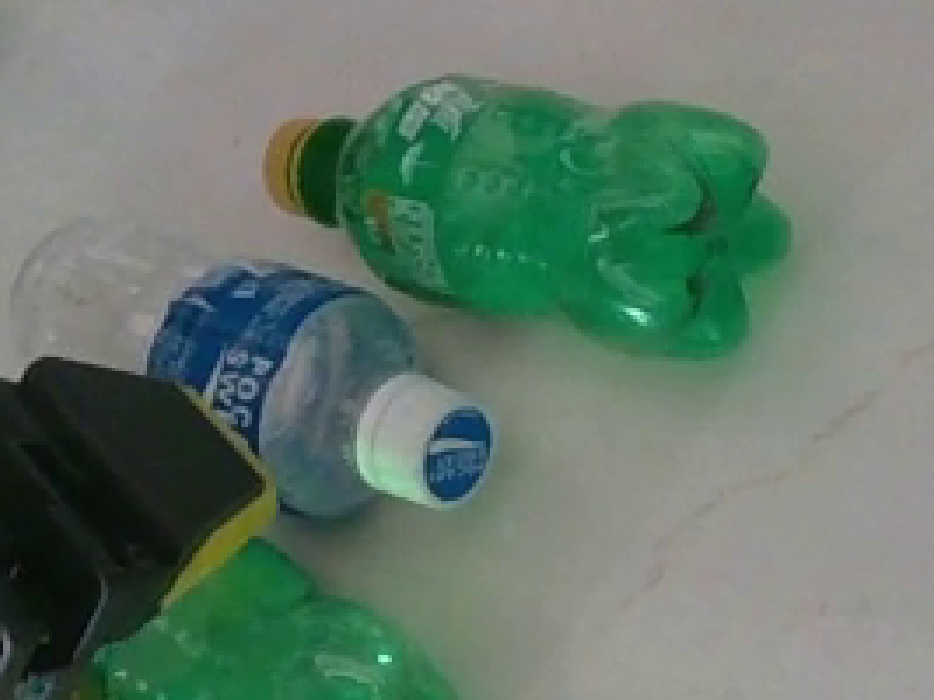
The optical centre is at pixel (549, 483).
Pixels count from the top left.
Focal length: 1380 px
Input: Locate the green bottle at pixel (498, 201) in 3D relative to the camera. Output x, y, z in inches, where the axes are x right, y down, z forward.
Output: (-0.5, -2.7, 13.2)
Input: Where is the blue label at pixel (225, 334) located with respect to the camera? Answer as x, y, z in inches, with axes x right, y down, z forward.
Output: (-3.3, -1.5, 13.9)
